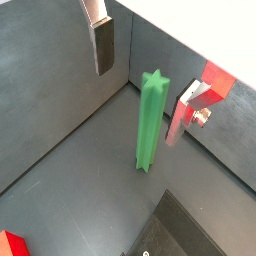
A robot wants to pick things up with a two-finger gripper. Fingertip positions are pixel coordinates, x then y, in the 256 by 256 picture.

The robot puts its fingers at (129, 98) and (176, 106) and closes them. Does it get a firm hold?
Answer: Yes

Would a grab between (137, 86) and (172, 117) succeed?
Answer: Yes

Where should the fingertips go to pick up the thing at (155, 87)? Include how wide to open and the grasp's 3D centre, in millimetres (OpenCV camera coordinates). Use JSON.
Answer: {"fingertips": [[132, 99], [172, 109]], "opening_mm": 56, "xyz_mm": [38, -26, 219]}

